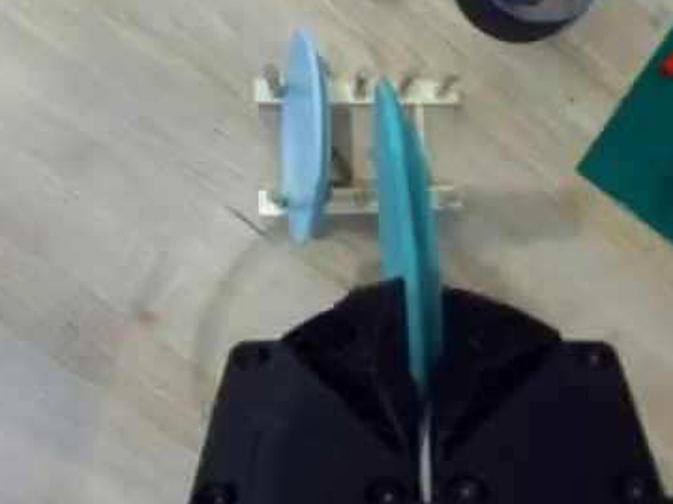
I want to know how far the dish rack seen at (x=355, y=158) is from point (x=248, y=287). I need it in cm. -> 10.6 cm
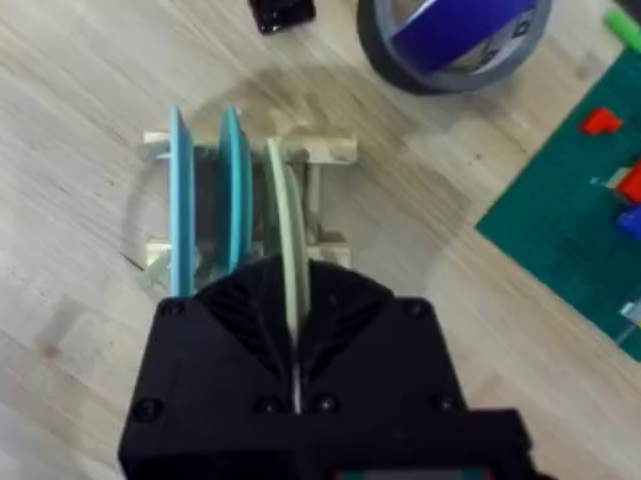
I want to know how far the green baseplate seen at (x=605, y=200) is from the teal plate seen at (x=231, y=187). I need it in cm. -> 25.2 cm
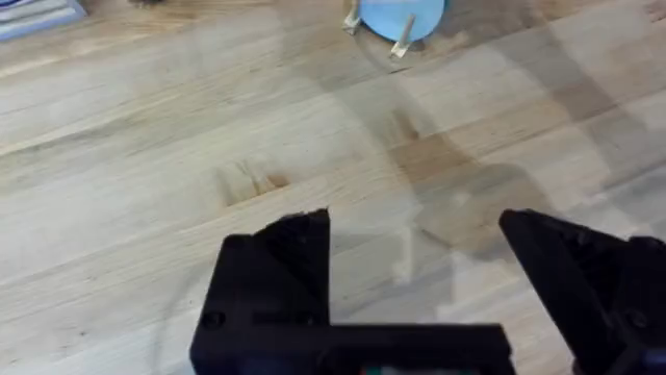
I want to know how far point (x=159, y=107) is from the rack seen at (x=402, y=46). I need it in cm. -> 29.5 cm
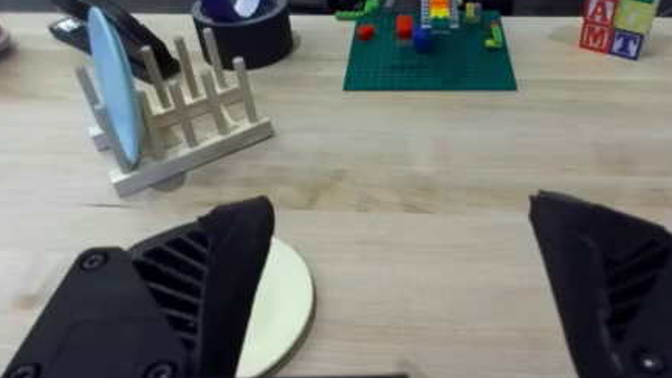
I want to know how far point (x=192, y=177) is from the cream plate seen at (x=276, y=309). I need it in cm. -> 15.3 cm
